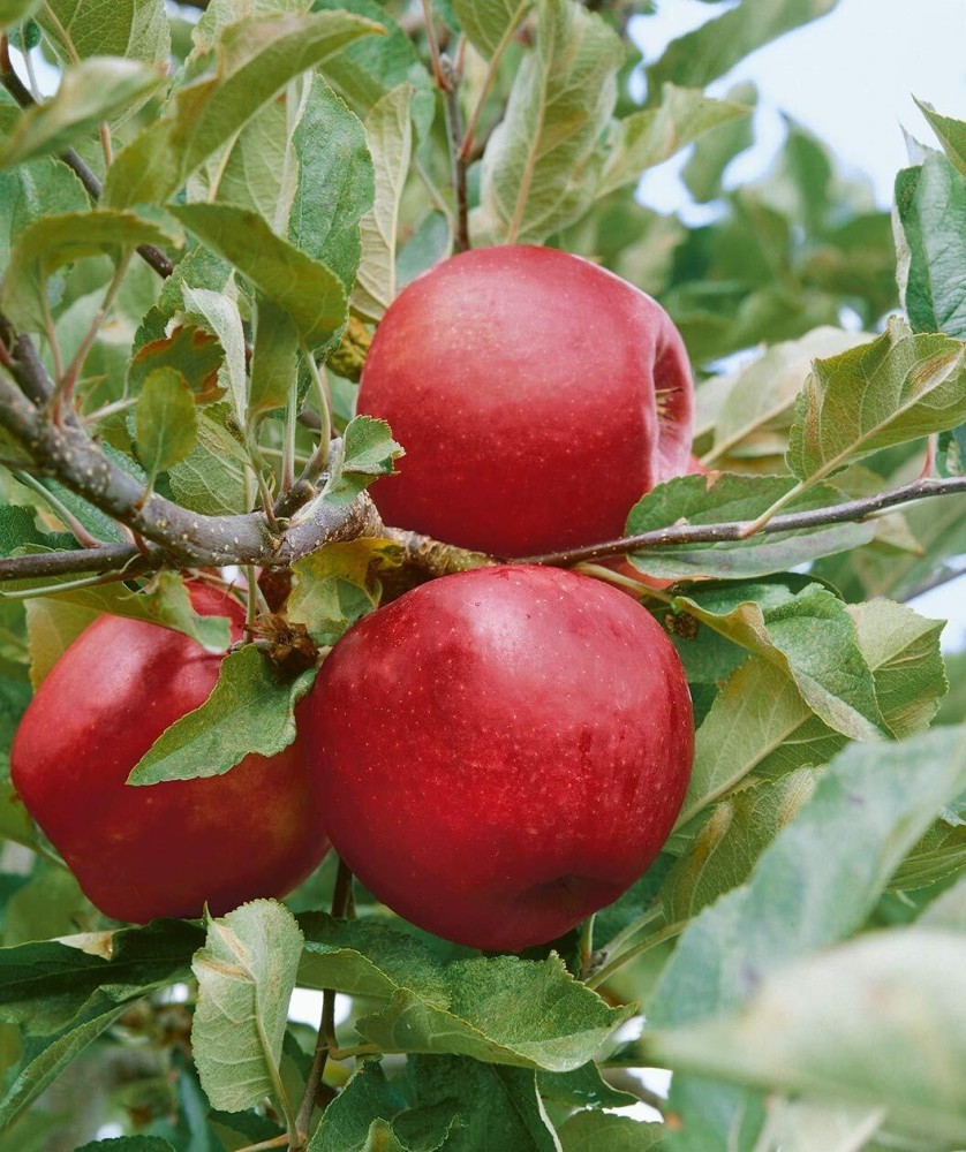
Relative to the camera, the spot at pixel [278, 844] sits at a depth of 41.6 cm.
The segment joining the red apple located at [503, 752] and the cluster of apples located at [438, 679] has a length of 2.0 cm.
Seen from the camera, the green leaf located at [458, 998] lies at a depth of 38.3 cm.
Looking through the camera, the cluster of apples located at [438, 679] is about 37.7 cm away.
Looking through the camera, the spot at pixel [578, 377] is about 41.5 cm away.
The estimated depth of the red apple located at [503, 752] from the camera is 37.1 cm.
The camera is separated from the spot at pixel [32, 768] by 41.8 cm.
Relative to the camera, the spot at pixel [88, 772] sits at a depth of 40.8 cm.
